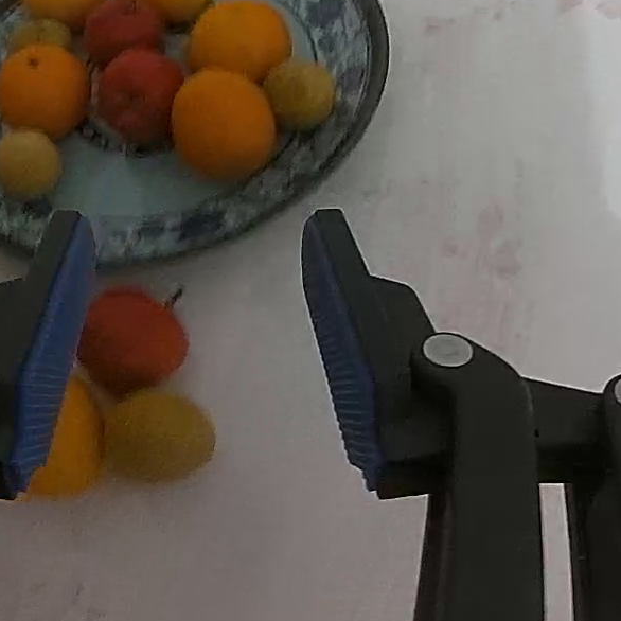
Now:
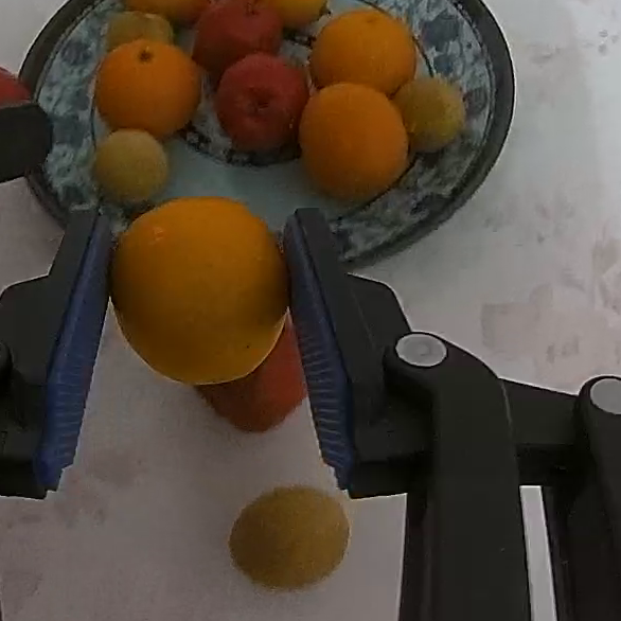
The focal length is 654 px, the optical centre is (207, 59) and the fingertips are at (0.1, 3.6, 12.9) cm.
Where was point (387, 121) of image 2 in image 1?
[251, 103]
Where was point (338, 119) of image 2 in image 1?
[200, 105]
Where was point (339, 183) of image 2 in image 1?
[209, 166]
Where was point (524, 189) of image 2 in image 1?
[405, 160]
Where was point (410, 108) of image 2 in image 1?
[275, 90]
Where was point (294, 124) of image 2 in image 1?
[167, 113]
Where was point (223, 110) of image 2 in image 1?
[103, 106]
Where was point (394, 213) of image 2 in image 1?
[267, 191]
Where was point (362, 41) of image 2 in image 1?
[231, 30]
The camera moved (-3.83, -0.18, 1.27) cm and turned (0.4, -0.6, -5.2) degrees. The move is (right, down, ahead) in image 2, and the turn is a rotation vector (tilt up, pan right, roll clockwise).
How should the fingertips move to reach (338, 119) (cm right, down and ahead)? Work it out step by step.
In image 1: (200, 105)
Lens distortion: small
Without the rotation = (200, 105) rotated by (-0.4, 0.6, 5.2) degrees = (202, 109)
Parallax in x = 202 - 338 = -136 px
Pixels from centre = 202 - 207 = -5 px
Depth = (focal length · move right - pixels from centre · move ahead) / parallax = (654 · (-3.83) - (-5) · 1.27) / (-136) = (-2504.82 - (-6.35)) / (-136) = -2498.47 / (-136) = 18.4 cm
Right of the camera = (x - centre x) · depth / focal length = (338 - 207) · 18.4 / 654 = 3.7 cm
Down from the camera = (y - centre y) · depth / focal length = (119 - 59) · 18.4 / 654 = 1.7 cm
From the fingertips = (right, down, depth) - fingertips = (3.7, 1.7, 18.4) - (0.1, 3.6, 12.9) = (3.6, -1.9, 5.5) cm
Would closing now pinch that exact spot? no
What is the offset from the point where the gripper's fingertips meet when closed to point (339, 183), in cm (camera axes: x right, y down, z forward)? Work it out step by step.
In image 1: (209, 166)
Lens distortion: small
Without the rotation = (209, 166) rotated by (-0.4, 0.6, 5.2) degrees = (206, 171)
Parallax in x = 206 - 339 = -133 px
Pixels from centre = 206 - 207 = -1 px
Depth = (focal length · move right - pixels from centre · move ahead) / parallax = (654 · (-3.83) - (-1) · 1.27) / (-133) = (-2504.82 - (-1.27)) / (-133) = -2503.55 / (-133) = 18.8 cm
Right of the camera ≈ 3.9 cm
Down from the camera ≈ 3.7 cm
From the fingertips = (right, down, depth) - fingertips = (3.9, 3.7, 18.8) - (0.1, 3.6, 12.9) = (3.8, 0.1, 5.9) cm
Would closing now pinch that exact spot? no
